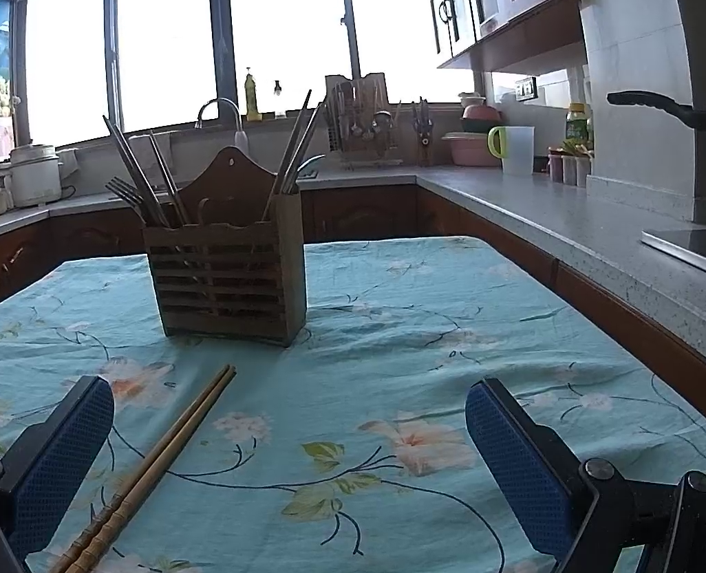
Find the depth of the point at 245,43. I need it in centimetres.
About 185.5 centimetres.
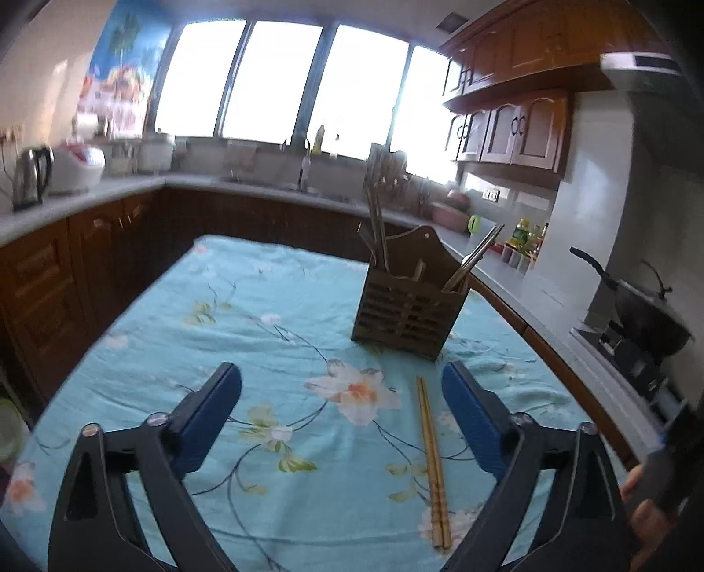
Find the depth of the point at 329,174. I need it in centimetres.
About 177.1 centimetres.
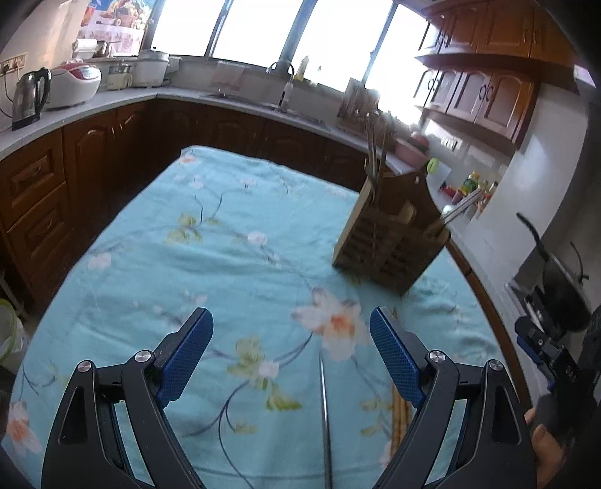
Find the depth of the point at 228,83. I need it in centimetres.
About 139.1 centimetres.
